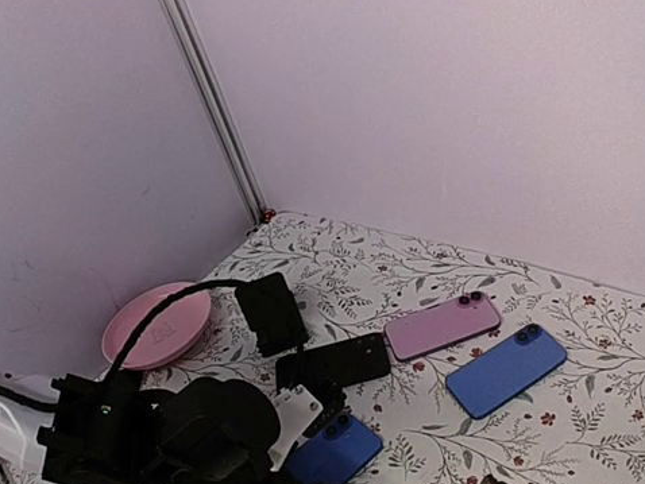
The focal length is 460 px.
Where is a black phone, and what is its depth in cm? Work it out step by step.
Location: (358, 360)
Endpoints: (277, 380), (387, 352)
Span in pixels = sqrt((387 - 277)^2 + (380 - 352)^2) = 114 px
Real span ≈ 14.6 cm
Distance from the camera = focal length * real span / span in pixels = 460 * 14.6 / 114 = 58.9 cm
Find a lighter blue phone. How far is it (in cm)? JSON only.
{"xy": [501, 374], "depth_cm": 47.9}
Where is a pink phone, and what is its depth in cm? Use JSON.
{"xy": [420, 333], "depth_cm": 56.9}
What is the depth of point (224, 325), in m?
0.716
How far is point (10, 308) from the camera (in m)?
0.655
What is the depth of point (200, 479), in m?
0.323
